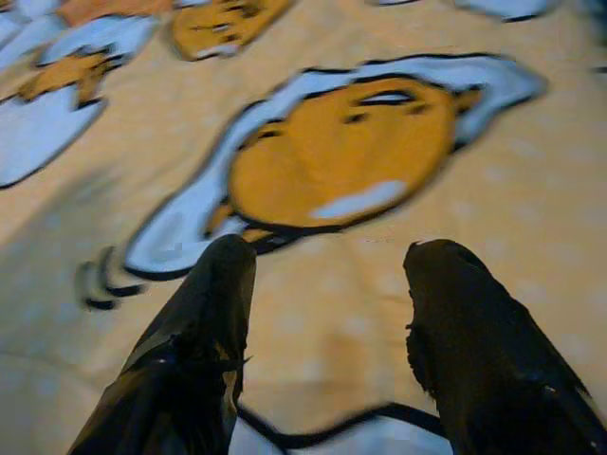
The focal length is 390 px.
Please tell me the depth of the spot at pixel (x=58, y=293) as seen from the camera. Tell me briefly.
0.226 meters.
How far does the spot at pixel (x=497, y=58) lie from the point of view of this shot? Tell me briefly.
0.243 meters.
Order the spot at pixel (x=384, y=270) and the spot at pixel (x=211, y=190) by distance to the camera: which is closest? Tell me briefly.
The spot at pixel (x=384, y=270) is in front.
